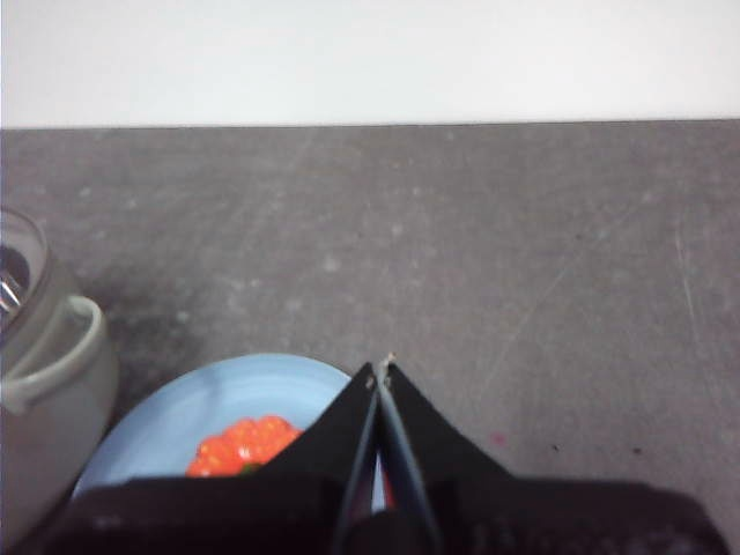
> Does the pumpkin located at (244, 444) or the plate located at (175, 429) sit farther from the camera?
plate
> distance from the pumpkin located at (244, 444) to the plate located at (175, 429)? Report lengths in centimetres. Digits only.
9.8
> How far is the surface at (563, 30) to the surface at (385, 448)? Report lengths in centimetres. Digits only.
69.5
